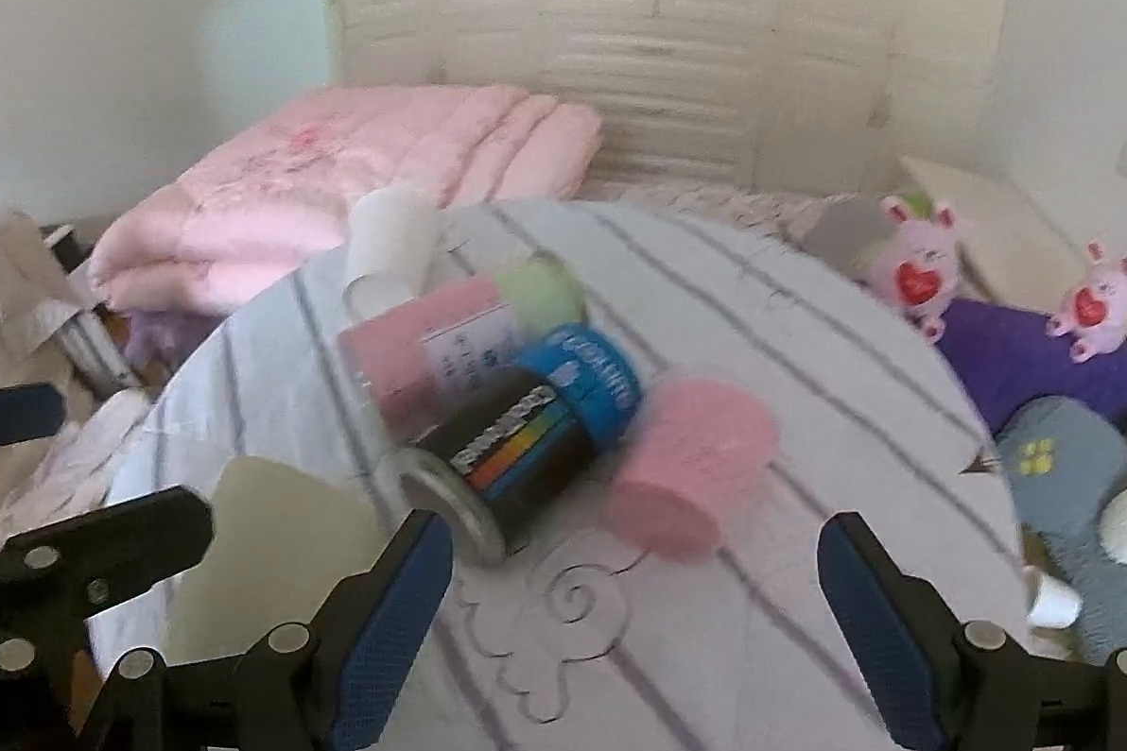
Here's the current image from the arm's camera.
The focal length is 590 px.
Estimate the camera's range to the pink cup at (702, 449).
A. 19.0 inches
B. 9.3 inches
B. 9.3 inches

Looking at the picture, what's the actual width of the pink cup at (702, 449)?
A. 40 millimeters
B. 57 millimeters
B. 57 millimeters

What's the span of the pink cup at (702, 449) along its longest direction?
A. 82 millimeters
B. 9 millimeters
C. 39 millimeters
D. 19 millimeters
A. 82 millimeters

